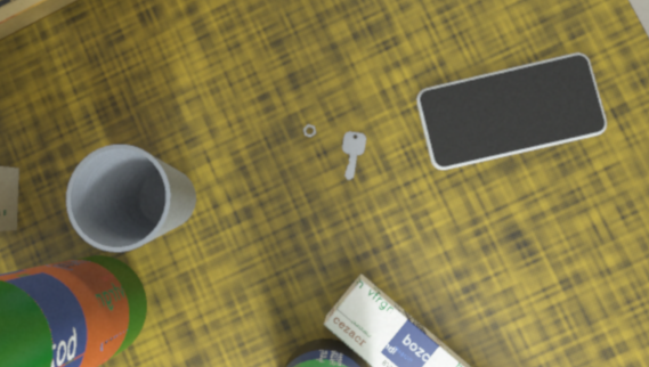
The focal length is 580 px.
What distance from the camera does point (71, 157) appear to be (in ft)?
1.674

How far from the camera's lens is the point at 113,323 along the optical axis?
0.433 metres

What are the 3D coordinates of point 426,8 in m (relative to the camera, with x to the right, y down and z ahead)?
(0.088, -0.152, 0.496)

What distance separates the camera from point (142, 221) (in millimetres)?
487

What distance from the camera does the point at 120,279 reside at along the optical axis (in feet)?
1.536

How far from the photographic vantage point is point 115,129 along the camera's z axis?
1.669 ft

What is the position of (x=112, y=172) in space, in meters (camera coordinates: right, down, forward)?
(-0.164, -0.009, 0.443)

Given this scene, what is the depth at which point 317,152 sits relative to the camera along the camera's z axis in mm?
498

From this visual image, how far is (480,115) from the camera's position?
18.99 inches

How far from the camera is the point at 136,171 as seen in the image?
472 millimetres

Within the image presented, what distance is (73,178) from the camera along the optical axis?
403mm
